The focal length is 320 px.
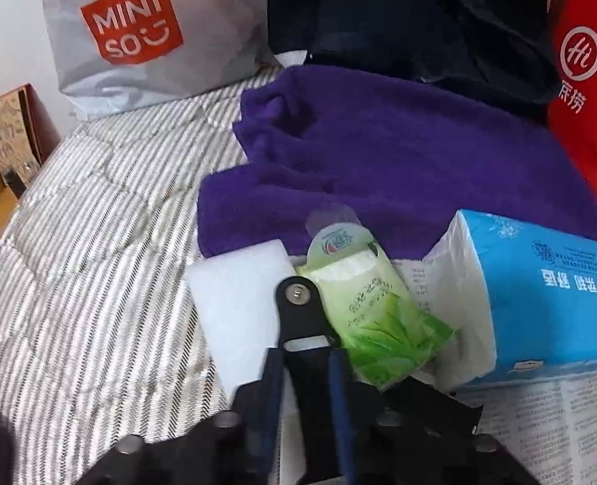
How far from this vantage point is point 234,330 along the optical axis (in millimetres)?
133

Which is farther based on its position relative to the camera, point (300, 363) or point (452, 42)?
point (452, 42)

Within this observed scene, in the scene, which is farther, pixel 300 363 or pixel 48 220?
pixel 48 220

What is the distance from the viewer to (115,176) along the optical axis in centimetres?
24.4

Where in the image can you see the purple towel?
[388,160]

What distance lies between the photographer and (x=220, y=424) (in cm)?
7.2

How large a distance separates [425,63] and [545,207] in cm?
21.2

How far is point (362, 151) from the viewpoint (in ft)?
0.85

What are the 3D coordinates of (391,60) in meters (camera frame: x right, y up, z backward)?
(0.099, 0.201, -0.297)

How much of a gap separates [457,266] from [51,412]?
24.6cm

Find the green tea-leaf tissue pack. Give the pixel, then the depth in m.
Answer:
(377,317), 0.139 m

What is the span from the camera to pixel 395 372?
0.13 metres

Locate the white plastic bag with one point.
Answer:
(128, 15)

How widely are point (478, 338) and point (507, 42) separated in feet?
1.22

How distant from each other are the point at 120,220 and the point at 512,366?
257 mm

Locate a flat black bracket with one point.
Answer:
[303,317]

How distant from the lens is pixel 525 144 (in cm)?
30.1

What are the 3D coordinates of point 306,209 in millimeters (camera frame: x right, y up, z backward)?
(4, 18, -174)

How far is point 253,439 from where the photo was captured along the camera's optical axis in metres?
0.07

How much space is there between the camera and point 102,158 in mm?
261

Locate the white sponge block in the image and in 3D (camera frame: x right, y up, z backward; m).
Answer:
[233, 301], at (-0.030, -0.026, -0.142)

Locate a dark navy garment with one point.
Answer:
[413,4]

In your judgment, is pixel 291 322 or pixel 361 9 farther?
pixel 361 9
